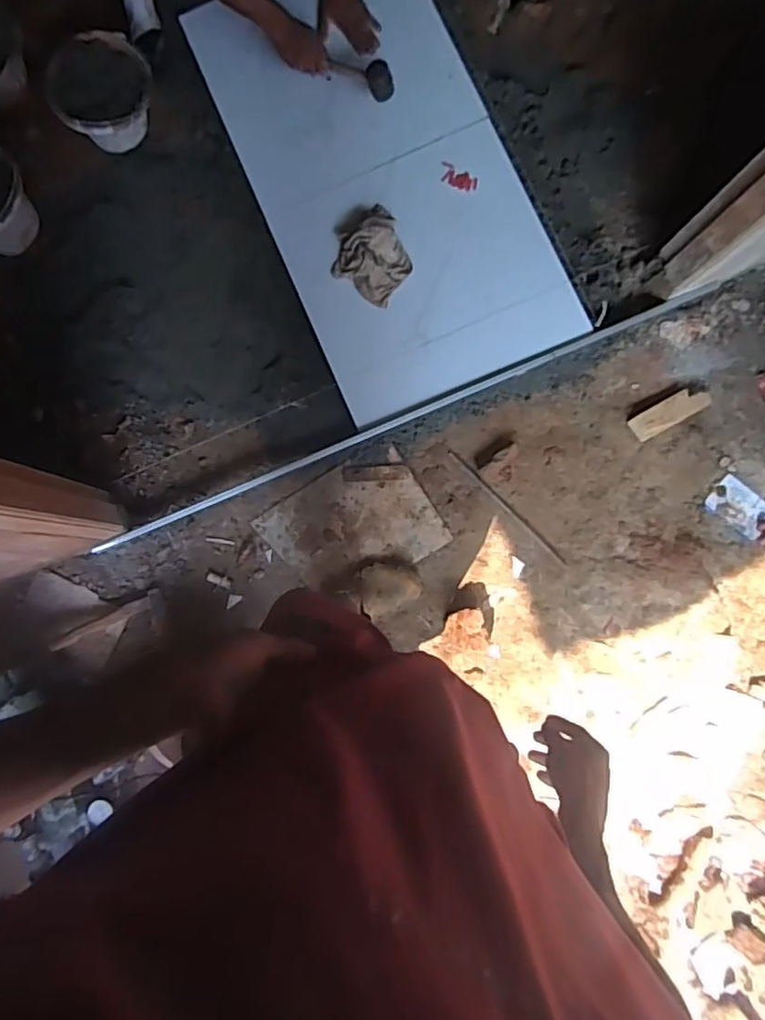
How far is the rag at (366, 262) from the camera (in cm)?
144.9
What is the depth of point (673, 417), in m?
1.428
